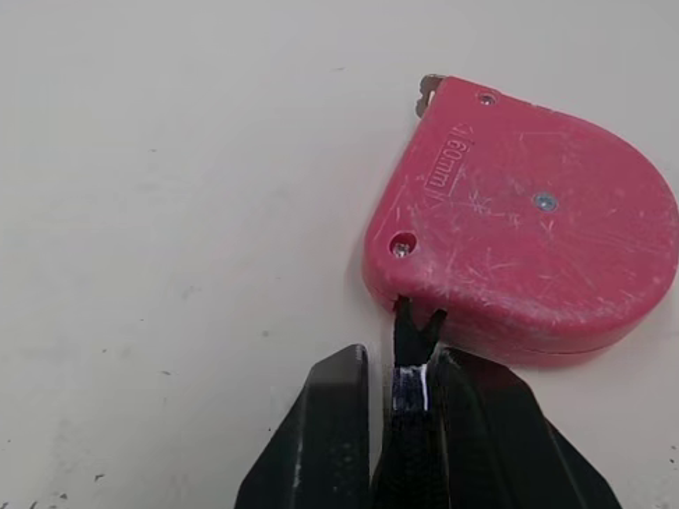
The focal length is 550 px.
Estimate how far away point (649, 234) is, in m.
0.10
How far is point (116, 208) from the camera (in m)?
0.12
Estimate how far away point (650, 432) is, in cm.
10.1
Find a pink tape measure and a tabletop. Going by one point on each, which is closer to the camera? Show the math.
Pink tape measure: at (541, 237), depth ≈ 10.1 cm
Tabletop: at (123, 194), depth ≈ 12.2 cm
Compare the depths: 10.1 < 12.2
Closer: pink tape measure
